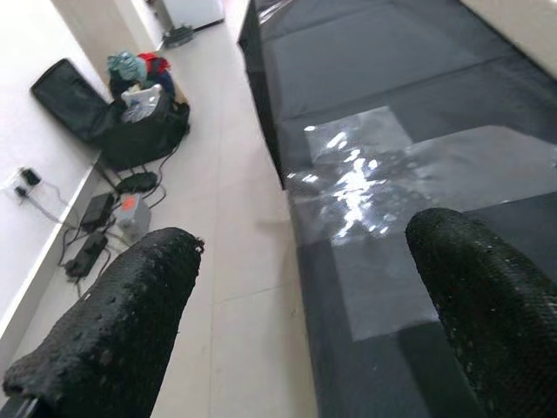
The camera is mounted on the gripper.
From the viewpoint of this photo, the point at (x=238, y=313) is 39.7 inches away.
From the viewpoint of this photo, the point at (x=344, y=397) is 4.9 inches away.
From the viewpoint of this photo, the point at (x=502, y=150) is 7.5 inches away.
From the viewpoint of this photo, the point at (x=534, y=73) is 9.1 inches away.
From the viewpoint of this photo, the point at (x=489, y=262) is 2.7 inches away.
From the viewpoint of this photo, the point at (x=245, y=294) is 41.3 inches away.
